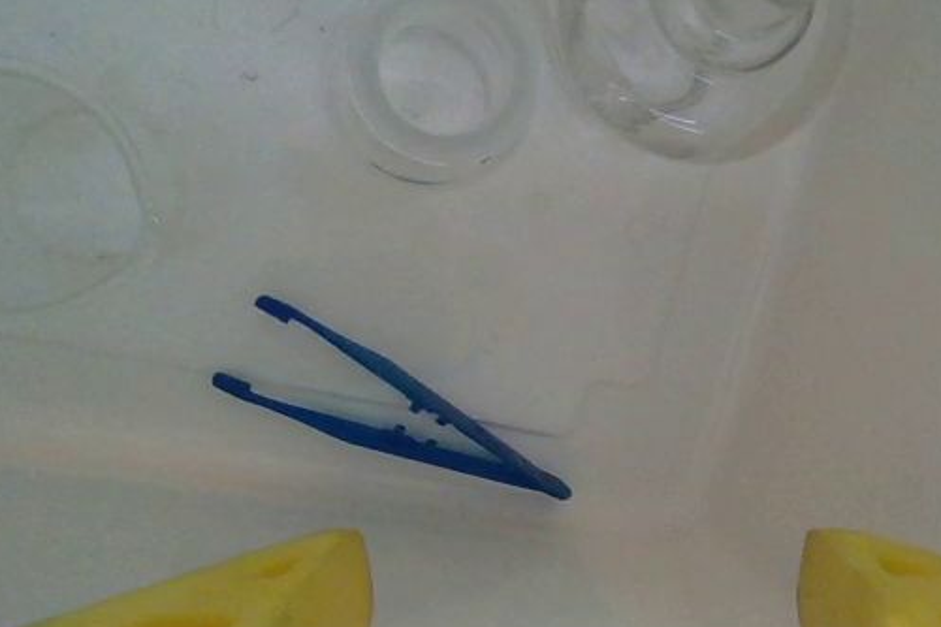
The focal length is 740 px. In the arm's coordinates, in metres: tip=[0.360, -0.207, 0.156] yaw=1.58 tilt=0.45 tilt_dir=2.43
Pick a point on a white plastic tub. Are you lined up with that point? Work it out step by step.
White plastic tub: pixel (620, 294)
Where the gripper would land: (442, 358)
Gap right in the picture ≈ 0.055 m
Gap up in the picture ≈ 0.016 m
Picture right, in the arm's axes = (cos(yaw), sin(yaw)) = (cos(1.58), sin(1.58)) = (-0.009, 1.000)
Picture up, in the arm's axes = (-sin(yaw), cos(yaw)) = (-1.000, -0.009)
Move = gap right × picture right + gap up × picture up = 0.055 × (-0.009, 1.000) + 0.016 × (-1.000, -0.009) = (-0.016, 0.055) m
Goal = tip + move = (0.360, -0.207) + (-0.016, 0.055) = (0.344, -0.152) m
Length of the move = √((-0.016)² + 0.055²) = 0.057 m
Lined up (within 0.02 m)? 0.057 ≥ 0.02, so no
